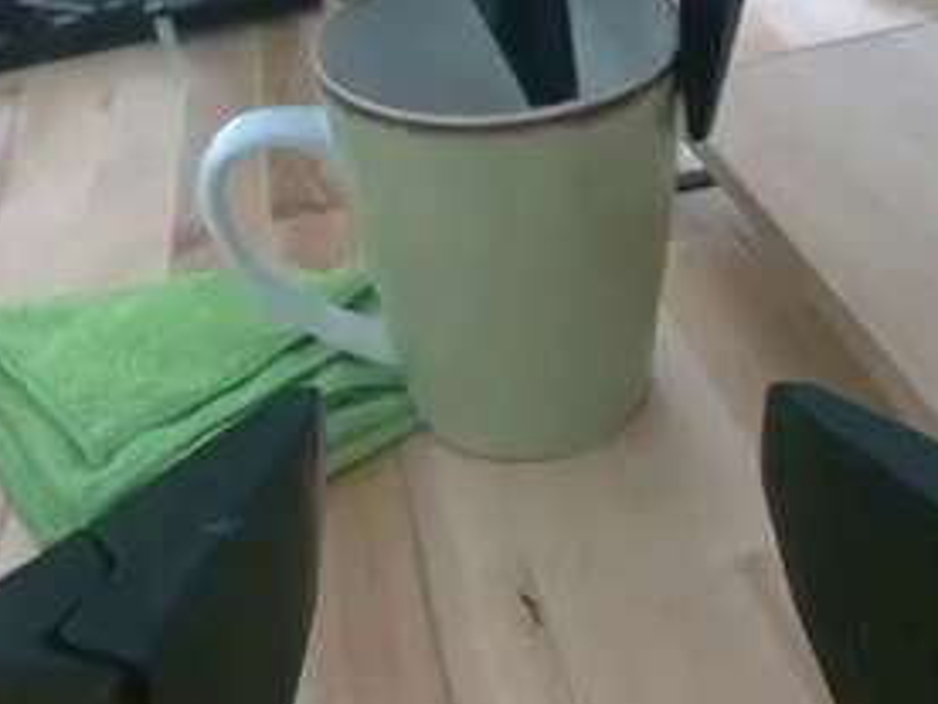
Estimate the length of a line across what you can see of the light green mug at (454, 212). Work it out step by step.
Real size ~ 12.4 cm
Edge pixels: (202, 212), (671, 212)
Apparent size = 671 - 202 = 469 px
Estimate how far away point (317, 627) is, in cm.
28.0
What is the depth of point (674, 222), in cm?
41.7
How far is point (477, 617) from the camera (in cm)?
27.4
